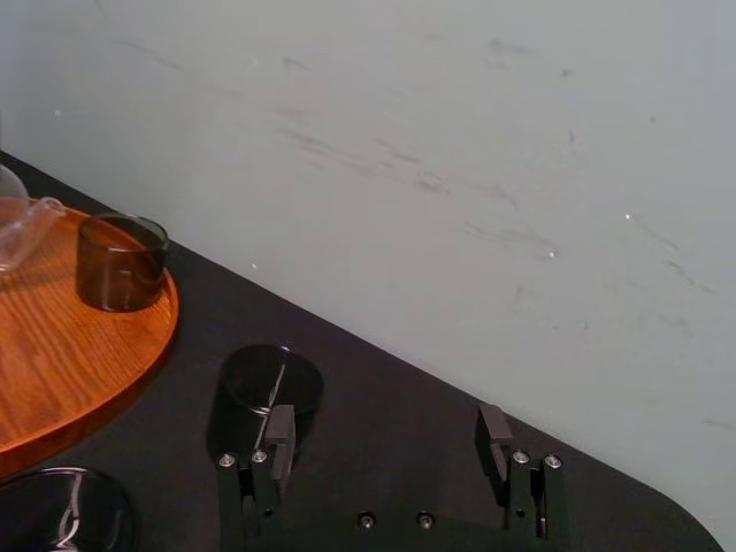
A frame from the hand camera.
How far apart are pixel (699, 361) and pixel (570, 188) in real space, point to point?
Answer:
It's about 18.0 cm.
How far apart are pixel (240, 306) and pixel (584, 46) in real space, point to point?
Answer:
It's about 36.3 cm.
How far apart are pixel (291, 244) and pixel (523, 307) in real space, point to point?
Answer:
It's about 23.7 cm.
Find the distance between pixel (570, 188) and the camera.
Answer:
I'd say 36.4 cm.
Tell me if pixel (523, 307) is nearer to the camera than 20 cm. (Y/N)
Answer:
N.
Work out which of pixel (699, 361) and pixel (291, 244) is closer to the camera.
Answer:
Pixel (699, 361), I think.
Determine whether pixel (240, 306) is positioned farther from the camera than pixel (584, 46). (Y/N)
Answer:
Y.
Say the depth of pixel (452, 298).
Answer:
It's roughly 42.9 cm from the lens.
